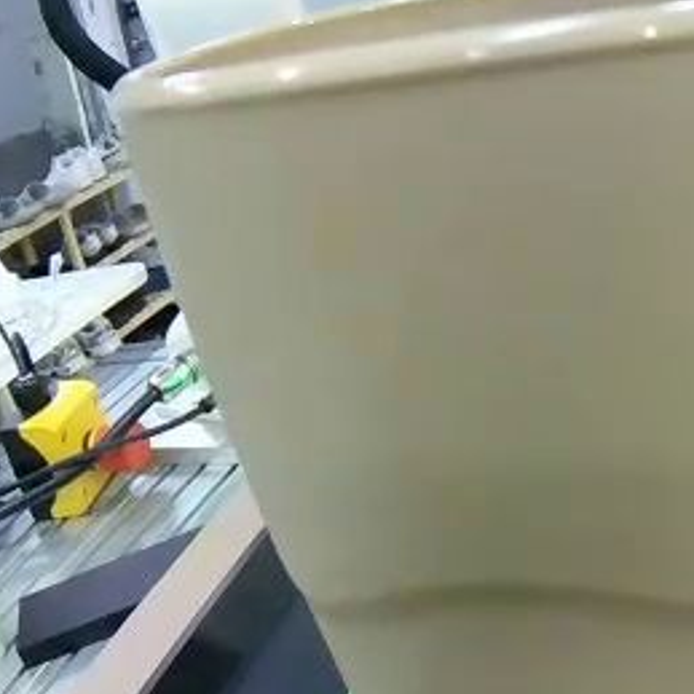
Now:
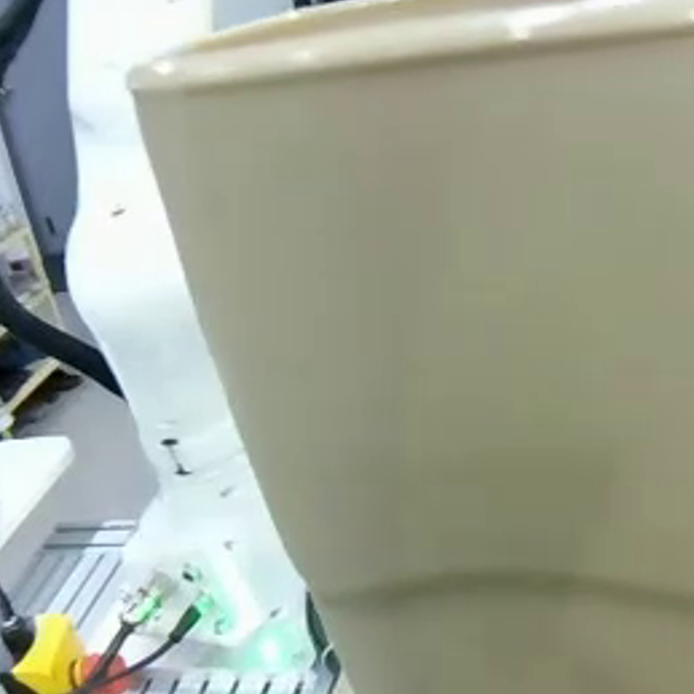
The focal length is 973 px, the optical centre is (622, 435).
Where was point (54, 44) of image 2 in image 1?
out of view
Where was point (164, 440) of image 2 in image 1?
hidden
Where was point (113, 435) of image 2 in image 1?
hidden
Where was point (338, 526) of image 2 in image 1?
on the gripper
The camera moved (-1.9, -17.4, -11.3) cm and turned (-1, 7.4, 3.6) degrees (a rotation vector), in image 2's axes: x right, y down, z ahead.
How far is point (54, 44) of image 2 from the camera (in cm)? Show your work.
Match in image 1: out of view, so can't triangulate
Depth by eye ≈ 369.8 cm
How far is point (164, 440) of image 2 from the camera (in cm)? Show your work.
Match in image 1: hidden, so can't triangulate
Depth by eye ≈ 68.9 cm
